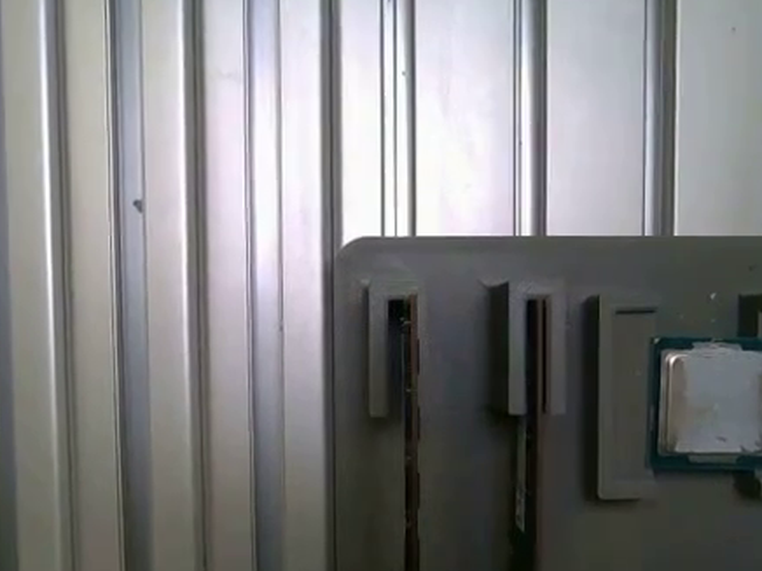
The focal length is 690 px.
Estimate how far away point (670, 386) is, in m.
0.188
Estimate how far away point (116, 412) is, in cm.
20.4
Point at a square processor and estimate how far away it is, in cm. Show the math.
Position in the image: (713, 385)
Endpoints: (713, 468), (715, 339)
Size in pixels = √((715 - 713)² + (468 - 339)²) = 129 px
Actual size ≈ 3.6 cm
Depth = focal length · actual size / size in pixels = 690 · 3.6 / 129 = 19.3 cm
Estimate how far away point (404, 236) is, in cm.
19.6
